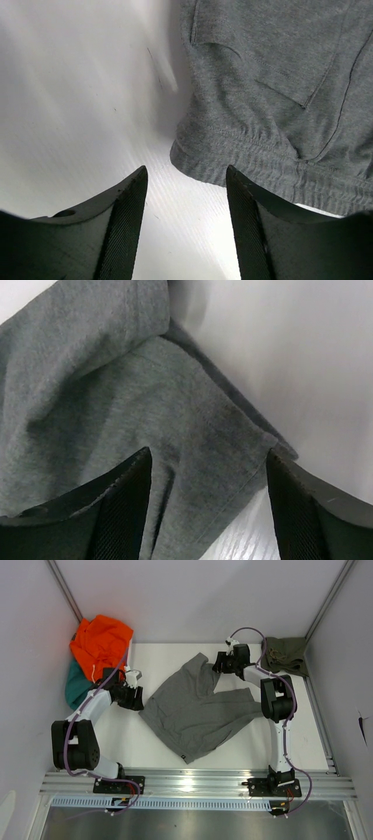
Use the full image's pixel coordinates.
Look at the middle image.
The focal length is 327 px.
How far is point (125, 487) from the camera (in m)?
0.102
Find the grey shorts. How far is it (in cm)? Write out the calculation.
Location: (89, 385)
Opposite edges: (5, 321), (217, 536)
Size in the image = sqrt((217 - 5)^2 + (536 - 321)^2) = 302 px
True size: about 17.2 cm
Depth = focal length * true size / size in the image = 327 * 17.2 / 302 = 18.6 cm
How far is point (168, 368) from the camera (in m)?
0.166
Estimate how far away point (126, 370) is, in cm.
17.6
